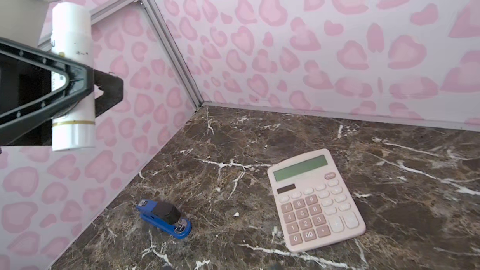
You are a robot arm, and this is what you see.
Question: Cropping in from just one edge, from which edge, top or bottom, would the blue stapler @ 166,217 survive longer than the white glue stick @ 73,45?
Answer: Top

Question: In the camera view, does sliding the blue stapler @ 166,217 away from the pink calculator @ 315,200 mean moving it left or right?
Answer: Left

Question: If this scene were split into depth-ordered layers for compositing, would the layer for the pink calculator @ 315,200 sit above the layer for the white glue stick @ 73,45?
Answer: No

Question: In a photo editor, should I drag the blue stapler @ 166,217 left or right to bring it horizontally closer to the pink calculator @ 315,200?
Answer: Right

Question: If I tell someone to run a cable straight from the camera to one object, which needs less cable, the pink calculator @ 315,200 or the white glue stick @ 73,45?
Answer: The white glue stick

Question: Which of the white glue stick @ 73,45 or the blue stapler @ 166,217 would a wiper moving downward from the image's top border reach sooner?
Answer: The white glue stick

